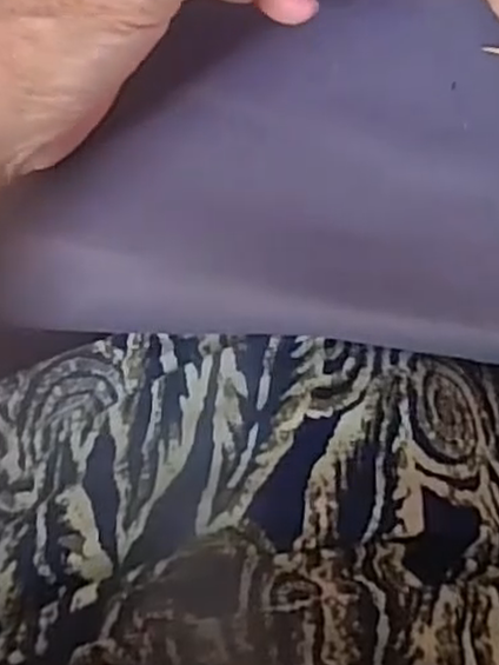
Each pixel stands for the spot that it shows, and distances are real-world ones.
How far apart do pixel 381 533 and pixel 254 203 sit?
0.109 meters

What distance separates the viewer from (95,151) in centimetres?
24.8

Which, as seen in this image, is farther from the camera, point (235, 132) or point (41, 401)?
point (41, 401)

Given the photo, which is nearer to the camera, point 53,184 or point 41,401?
point 53,184

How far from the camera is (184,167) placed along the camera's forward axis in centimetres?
25.4

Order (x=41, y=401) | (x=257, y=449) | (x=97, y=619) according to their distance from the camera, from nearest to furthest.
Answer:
(x=97, y=619) < (x=257, y=449) < (x=41, y=401)

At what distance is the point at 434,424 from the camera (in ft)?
0.901

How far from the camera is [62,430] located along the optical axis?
0.922 ft

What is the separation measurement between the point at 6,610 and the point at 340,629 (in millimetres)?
99

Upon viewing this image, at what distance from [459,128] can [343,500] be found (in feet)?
0.424

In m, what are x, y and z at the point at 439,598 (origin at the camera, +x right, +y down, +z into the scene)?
(0.053, 0.072, 0.232)

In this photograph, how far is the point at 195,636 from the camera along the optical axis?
0.221 meters

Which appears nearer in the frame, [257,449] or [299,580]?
[299,580]

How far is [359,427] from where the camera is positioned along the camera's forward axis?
26.7cm

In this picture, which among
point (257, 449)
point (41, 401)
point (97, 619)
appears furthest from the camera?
point (41, 401)

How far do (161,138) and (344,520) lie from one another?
0.130 m

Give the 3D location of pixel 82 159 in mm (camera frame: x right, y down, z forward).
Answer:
(-52, -55, 248)

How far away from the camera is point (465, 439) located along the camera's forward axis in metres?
0.276

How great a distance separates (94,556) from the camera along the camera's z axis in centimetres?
25.2

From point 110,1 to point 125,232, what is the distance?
0.091 metres

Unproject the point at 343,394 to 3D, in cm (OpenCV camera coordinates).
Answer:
(3.1, 2.0, 27.2)

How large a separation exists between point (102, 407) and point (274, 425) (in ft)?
0.193

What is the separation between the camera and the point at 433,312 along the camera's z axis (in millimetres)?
284
